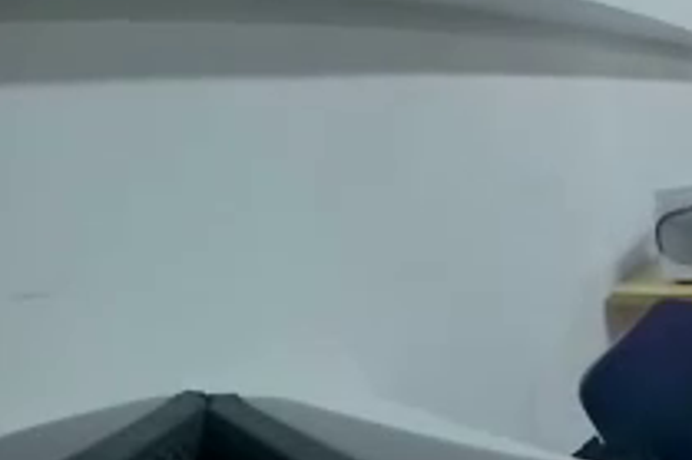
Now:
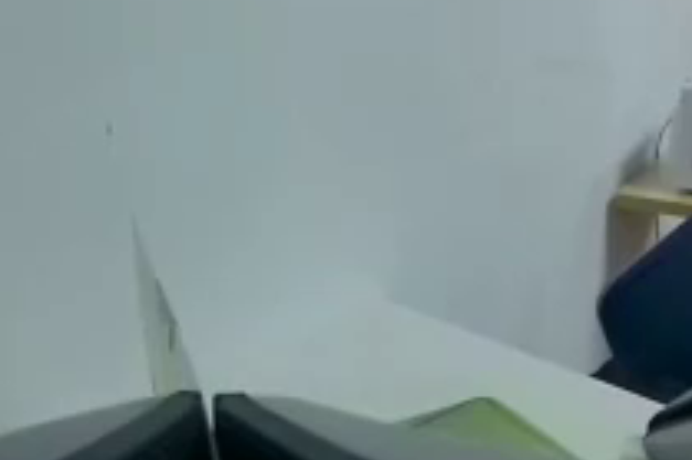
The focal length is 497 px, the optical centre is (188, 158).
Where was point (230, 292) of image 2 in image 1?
[247, 383]
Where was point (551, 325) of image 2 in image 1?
[559, 419]
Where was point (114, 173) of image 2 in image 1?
[164, 298]
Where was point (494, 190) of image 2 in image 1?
[477, 301]
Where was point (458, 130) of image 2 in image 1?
[435, 256]
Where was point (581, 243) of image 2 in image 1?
[574, 340]
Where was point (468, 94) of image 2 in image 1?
[442, 226]
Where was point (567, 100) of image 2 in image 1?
[550, 218]
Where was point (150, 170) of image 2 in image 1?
[188, 296]
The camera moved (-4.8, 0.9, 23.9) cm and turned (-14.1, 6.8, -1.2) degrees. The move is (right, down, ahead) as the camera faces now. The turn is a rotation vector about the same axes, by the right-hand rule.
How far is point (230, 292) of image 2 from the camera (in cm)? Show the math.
In image 1: (247, 383)
Lens distortion: too large to triangulate
Estimated depth ≈ 51.7 cm
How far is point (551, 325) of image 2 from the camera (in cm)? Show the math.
In image 1: (559, 419)
Lens distortion: too large to triangulate
Estimated depth ≈ 91.8 cm
